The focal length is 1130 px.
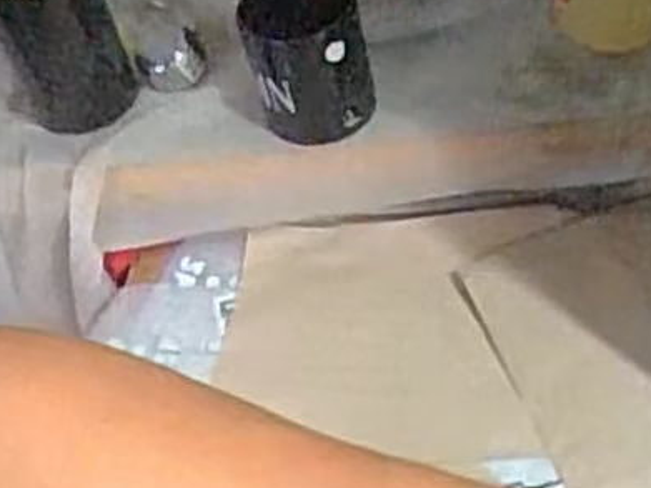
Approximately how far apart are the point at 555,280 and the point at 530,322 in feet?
0.17

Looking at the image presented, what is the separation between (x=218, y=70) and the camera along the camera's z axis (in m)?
0.88

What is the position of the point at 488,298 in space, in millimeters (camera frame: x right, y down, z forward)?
(119, 40, 825)

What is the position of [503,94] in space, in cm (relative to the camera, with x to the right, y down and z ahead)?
(13.4, -11.3, 84.3)

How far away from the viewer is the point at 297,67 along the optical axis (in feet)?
2.56

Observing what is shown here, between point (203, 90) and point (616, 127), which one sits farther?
point (203, 90)

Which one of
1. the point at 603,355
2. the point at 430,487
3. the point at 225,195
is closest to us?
the point at 430,487

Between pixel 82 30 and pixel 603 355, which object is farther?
pixel 82 30

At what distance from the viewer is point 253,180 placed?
83.9 cm

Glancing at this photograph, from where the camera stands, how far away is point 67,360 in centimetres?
31.8

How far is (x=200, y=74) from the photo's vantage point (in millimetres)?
876

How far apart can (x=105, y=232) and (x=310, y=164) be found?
0.533 feet

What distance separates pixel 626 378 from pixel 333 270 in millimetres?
255

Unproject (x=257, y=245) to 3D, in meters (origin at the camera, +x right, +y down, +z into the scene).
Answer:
(-0.053, 0.001, 0.909)

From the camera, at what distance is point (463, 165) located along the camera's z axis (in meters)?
0.81

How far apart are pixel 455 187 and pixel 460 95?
0.09 metres

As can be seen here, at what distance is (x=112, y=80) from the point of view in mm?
879

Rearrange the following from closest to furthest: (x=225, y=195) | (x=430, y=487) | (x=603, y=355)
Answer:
(x=430, y=487), (x=603, y=355), (x=225, y=195)

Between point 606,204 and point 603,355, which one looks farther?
point 606,204

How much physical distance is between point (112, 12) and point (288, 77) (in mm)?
189

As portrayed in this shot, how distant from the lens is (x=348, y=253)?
2.940 ft

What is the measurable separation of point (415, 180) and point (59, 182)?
26.6 centimetres

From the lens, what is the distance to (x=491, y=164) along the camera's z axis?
81.5cm
